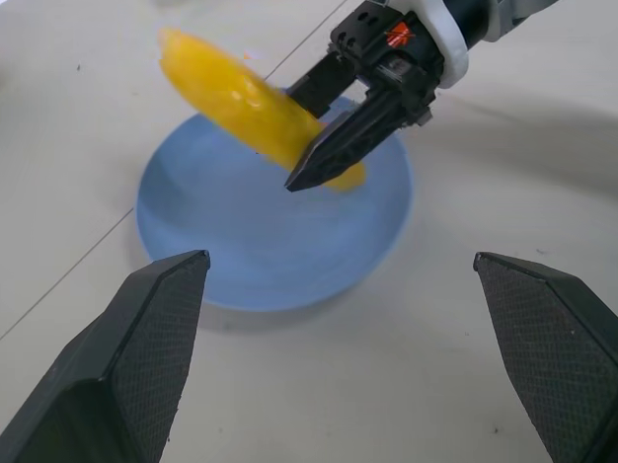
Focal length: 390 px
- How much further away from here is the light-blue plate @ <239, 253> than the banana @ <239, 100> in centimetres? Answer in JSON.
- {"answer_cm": 6.4}
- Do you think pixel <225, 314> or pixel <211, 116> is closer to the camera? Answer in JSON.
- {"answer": "pixel <211, 116>"}
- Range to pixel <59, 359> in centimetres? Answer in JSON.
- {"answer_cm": 6.1}
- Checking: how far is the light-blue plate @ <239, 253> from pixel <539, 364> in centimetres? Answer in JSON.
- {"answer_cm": 20.1}
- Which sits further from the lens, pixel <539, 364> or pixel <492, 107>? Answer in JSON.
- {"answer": "pixel <492, 107>"}
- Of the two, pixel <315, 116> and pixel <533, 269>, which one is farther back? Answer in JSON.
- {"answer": "pixel <315, 116>"}
